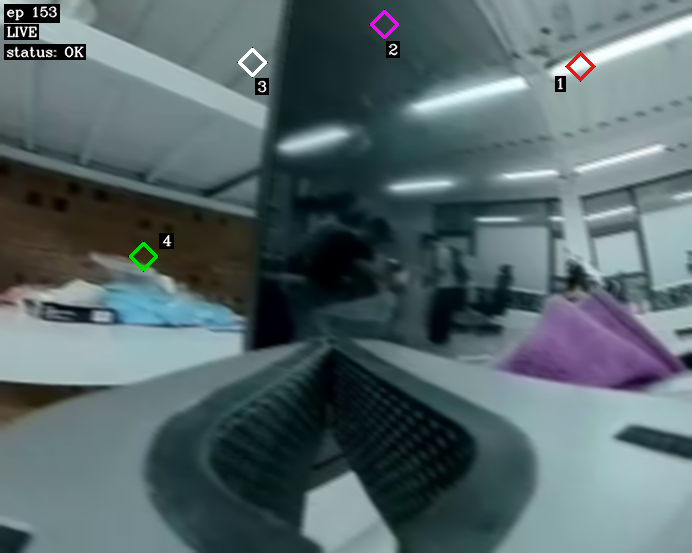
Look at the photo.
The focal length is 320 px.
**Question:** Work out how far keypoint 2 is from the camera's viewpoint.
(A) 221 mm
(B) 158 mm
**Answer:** A

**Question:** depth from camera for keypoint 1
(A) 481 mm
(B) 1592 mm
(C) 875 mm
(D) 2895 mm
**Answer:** B

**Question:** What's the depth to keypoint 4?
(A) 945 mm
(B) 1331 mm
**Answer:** A

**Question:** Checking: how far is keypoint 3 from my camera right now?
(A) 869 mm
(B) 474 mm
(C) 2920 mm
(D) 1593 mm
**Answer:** A

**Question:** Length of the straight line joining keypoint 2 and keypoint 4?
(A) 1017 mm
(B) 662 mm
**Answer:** A

